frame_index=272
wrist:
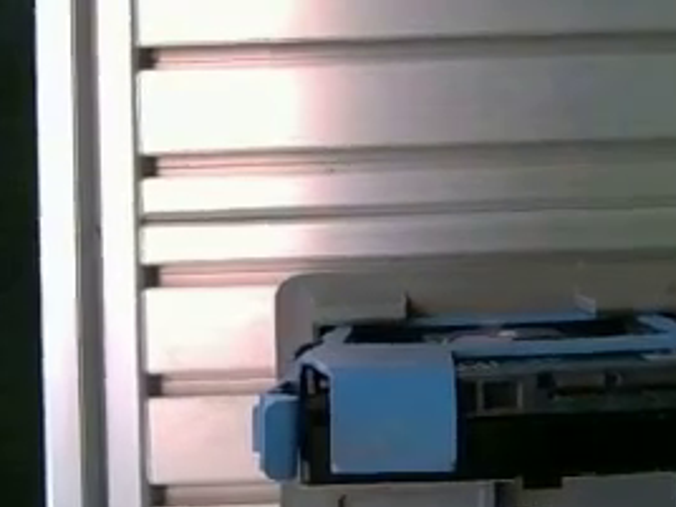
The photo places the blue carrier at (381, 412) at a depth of 21 cm.
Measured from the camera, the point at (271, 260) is 37 cm away.
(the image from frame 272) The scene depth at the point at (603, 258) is 36 cm.
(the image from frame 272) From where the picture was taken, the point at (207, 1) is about 37 cm away.
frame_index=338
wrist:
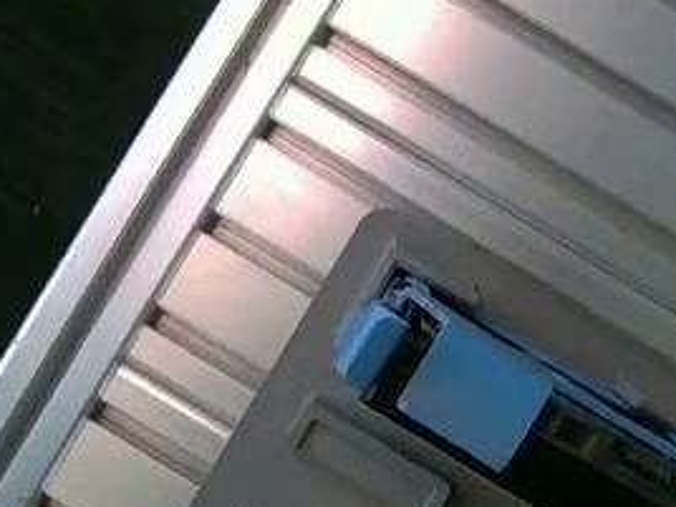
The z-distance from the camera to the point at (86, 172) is 121 cm.
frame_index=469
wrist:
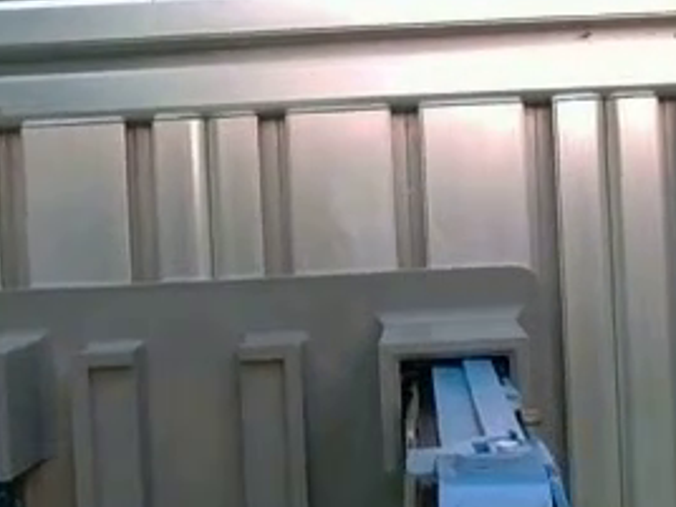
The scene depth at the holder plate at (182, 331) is 30 cm.
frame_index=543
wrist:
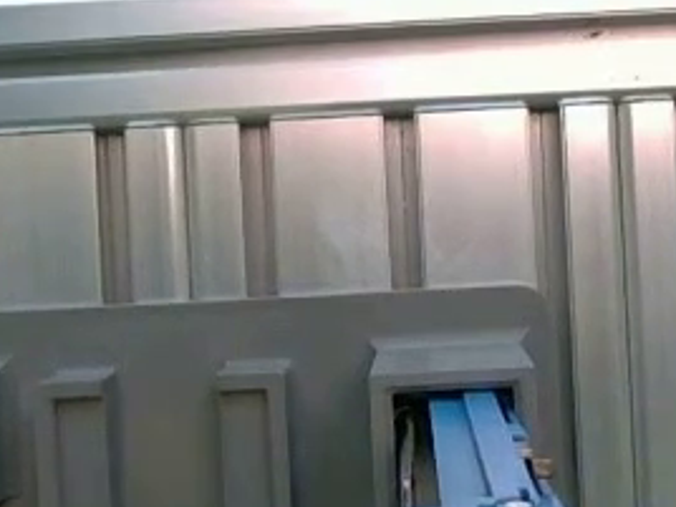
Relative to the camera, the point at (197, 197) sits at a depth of 28 cm.
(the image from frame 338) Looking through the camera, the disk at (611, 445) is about 21 cm away.
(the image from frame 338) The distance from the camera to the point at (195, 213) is 37 cm.
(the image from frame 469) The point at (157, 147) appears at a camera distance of 30 cm.
